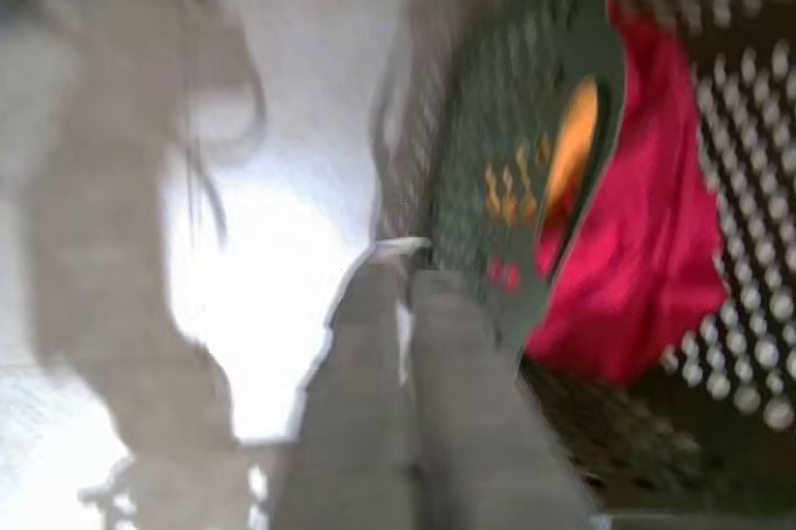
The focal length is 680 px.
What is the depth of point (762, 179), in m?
0.547
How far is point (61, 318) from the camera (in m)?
0.635
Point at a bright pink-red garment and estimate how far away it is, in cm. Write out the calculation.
Position in the image: (638, 292)
Edge pixels: (610, 382), (690, 71)
Apparent size = √((690 − 610)² + (382 − 71)²) = 321 px
Actual size ≈ 26.4 cm
Distance = focal length × actual size ÷ apparent size = 680 × 26.4 ÷ 321 = 55.9 cm
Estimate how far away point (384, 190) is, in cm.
66.2
